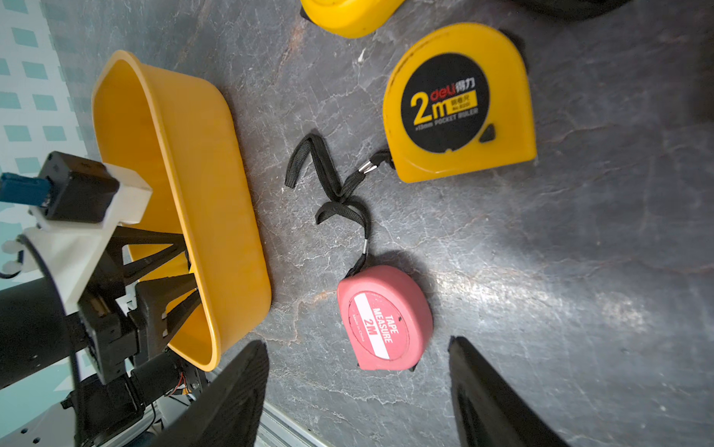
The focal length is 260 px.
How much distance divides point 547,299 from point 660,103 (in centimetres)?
8.1

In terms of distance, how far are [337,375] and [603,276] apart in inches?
7.83

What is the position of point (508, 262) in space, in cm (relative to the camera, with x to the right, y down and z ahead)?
(7.5, 1.8, 12.9)

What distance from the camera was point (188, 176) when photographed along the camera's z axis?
0.181 m

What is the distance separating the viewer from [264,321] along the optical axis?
28.0 cm

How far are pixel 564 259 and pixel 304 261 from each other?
0.565 feet

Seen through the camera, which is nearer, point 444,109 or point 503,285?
point 444,109

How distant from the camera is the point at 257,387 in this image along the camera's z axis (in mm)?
94

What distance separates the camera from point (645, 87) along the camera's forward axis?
8.9cm

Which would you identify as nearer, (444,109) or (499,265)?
(444,109)

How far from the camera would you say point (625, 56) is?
90mm

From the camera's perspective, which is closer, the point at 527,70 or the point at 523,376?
the point at 527,70

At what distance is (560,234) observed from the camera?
4.49 inches

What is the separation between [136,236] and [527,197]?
1.016 feet

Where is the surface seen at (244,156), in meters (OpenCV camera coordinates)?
(-0.103, -0.057, 0.232)

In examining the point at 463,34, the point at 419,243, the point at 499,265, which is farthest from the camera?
the point at 419,243

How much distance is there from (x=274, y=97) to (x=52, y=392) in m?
0.831

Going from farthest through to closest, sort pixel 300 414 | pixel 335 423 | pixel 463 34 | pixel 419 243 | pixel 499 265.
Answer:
1. pixel 300 414
2. pixel 335 423
3. pixel 419 243
4. pixel 499 265
5. pixel 463 34

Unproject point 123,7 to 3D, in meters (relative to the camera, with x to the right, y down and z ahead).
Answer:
(-0.281, -0.242, 0.298)

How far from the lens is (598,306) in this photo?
0.113m

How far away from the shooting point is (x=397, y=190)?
154 millimetres

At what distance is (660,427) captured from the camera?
112mm

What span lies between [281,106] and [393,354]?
178 mm
